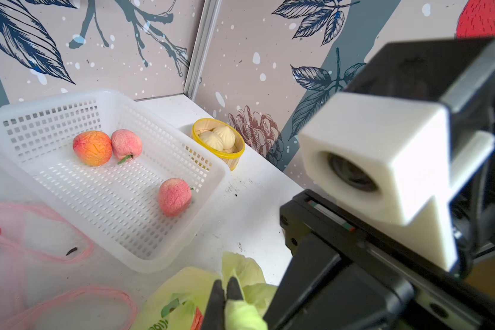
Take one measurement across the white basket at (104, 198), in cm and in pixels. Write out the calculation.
True size ≈ 35.5 cm
Edges: (25, 102), (197, 230)
Apparent size = √((197 - 25)² + (230 - 102)²) = 214 px
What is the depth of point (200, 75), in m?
0.839
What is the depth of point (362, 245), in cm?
10.2
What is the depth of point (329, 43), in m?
0.564
